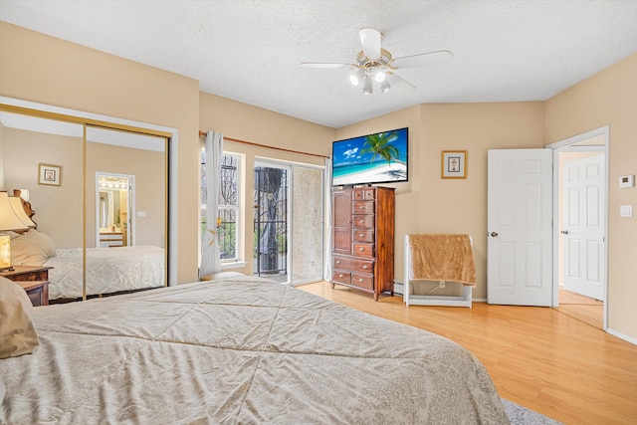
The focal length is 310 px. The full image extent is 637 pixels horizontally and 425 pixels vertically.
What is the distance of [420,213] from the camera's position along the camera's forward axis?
4.31 m

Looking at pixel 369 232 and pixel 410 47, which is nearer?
pixel 410 47

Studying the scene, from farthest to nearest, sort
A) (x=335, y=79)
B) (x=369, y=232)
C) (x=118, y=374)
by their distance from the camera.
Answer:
1. (x=369, y=232)
2. (x=335, y=79)
3. (x=118, y=374)

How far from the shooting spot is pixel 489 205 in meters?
4.10

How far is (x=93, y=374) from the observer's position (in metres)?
0.90

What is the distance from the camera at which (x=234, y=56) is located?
2957 mm

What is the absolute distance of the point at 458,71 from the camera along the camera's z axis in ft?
10.7

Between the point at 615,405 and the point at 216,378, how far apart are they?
246 centimetres

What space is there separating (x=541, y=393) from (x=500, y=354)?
1.85 feet

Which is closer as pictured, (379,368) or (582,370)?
(379,368)

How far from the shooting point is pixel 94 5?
2.22 metres

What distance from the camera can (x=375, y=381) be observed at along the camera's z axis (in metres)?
0.88

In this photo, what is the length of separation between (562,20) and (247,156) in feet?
11.6

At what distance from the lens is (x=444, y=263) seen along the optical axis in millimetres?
3936

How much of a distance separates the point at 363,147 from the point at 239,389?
4.37 meters

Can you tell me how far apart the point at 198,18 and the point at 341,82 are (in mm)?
1673

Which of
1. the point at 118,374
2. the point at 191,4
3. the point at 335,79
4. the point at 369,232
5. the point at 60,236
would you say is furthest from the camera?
the point at 369,232

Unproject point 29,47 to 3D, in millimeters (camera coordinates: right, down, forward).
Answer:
(-2340, -1337, 2506)

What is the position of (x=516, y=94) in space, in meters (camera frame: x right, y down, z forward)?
(2.47, -1.48, 3.87)

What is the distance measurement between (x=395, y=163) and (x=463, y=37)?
2058mm

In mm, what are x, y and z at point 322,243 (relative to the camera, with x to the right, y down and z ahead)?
(79, 541, 5434)

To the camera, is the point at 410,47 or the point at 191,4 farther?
the point at 410,47

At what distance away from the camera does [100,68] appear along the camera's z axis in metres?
2.84
